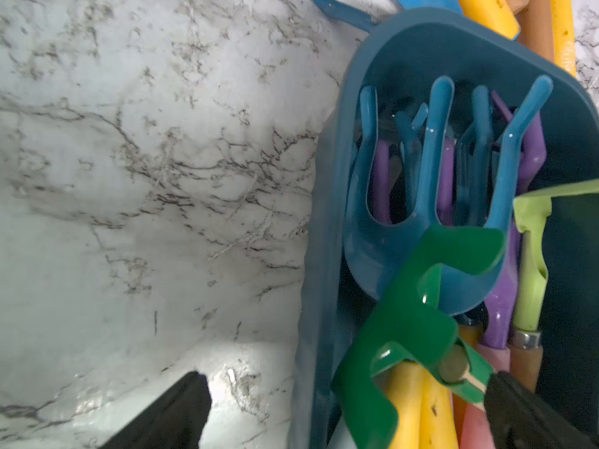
Question: Quick sanity check: the spot at pixel <104, 39> more than 8 centimetres out from the camera?
Answer: yes

Question: Please tell me the depth of the spot at pixel <595, 292> as seen from the camera. [cm] Reply in plain English.
Answer: Estimated at 13.2 centimetres.

Question: How far from the spot at pixel <211, 439> is the spot at pixel <104, 303> in cm? Reply in plain English.
Answer: I'd say 7.5 centimetres.

Question: What's the spatial distance between the spot at pixel <202, 1> and the spot at pixel <210, 15> in cm? Reply in plain English.
Answer: Estimated: 0.6 centimetres.

